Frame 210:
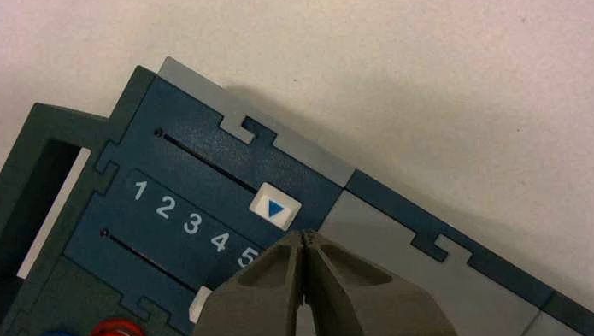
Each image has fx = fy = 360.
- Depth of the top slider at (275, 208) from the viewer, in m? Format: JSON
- {"estimate_m": 0.145}
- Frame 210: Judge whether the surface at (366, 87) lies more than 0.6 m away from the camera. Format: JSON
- {"estimate": false}
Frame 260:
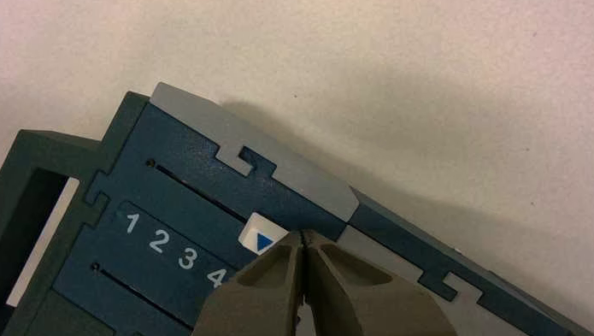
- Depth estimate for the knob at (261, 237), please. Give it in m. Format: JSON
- {"estimate_m": 0.143}
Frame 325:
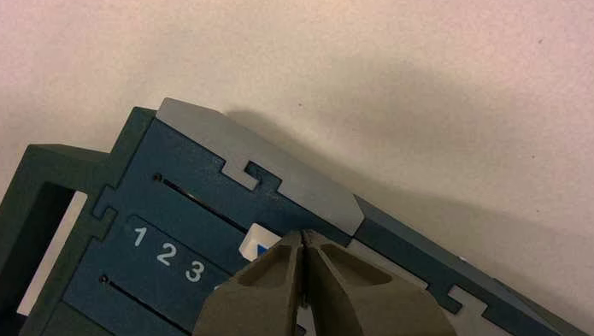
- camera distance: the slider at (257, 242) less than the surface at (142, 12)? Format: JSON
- {"estimate": true}
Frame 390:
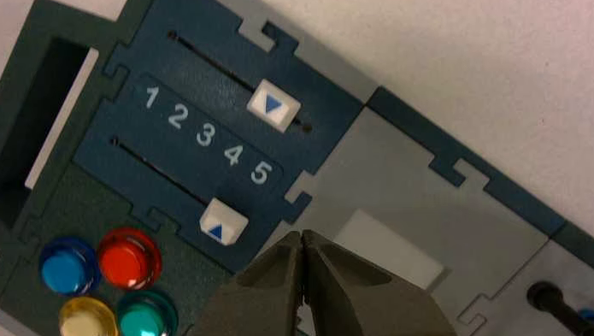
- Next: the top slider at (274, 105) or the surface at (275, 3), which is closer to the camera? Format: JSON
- {"estimate": "top slider at (274, 105)"}
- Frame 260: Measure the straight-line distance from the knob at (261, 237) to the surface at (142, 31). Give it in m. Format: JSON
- {"estimate_m": 0.174}
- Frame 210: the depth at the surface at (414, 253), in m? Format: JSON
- {"estimate_m": 0.157}
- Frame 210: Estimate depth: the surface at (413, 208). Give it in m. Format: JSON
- {"estimate_m": 0.156}
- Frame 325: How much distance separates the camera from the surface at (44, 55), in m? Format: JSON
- {"estimate_m": 0.245}
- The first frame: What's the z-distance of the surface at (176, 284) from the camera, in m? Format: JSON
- {"estimate_m": 0.164}
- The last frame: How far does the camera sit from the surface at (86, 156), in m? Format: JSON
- {"estimate_m": 0.165}
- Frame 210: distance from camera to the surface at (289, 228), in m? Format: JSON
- {"estimate_m": 0.158}
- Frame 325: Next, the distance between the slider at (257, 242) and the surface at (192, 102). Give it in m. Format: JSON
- {"estimate_m": 0.128}
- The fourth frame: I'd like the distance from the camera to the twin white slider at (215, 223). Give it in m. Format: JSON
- {"estimate_m": 0.151}
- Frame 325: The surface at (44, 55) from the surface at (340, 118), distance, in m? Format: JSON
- {"estimate_m": 0.208}
